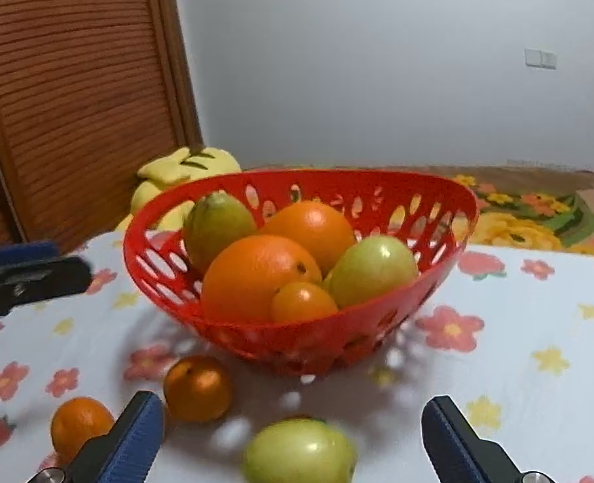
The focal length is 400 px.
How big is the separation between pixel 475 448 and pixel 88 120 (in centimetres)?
111.1

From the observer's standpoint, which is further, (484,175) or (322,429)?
(484,175)

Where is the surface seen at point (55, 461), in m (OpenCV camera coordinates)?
(-0.164, 0.142, 0.206)

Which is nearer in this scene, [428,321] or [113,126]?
[428,321]

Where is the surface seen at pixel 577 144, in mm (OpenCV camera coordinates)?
(1469, -557, 1710)

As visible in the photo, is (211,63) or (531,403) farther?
(211,63)

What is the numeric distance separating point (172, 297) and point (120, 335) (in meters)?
0.096

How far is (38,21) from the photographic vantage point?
723 mm

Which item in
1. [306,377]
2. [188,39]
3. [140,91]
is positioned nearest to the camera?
[306,377]

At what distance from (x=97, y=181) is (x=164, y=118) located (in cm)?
37.0

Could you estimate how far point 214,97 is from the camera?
2.267m

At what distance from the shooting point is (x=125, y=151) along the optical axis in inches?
42.83

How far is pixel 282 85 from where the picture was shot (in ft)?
6.940

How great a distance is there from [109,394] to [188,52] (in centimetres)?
233.2

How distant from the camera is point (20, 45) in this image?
0.692m

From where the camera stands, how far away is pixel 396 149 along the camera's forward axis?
6.862 ft

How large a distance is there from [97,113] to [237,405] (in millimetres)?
993

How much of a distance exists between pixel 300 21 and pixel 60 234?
5.409ft

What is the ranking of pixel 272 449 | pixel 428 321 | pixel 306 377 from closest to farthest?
pixel 272 449
pixel 306 377
pixel 428 321

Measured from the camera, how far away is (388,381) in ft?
0.818

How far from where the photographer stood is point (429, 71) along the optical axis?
72.30 inches

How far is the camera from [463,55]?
173.7cm

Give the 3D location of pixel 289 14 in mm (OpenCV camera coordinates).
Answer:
(-35, -1208, 1901)
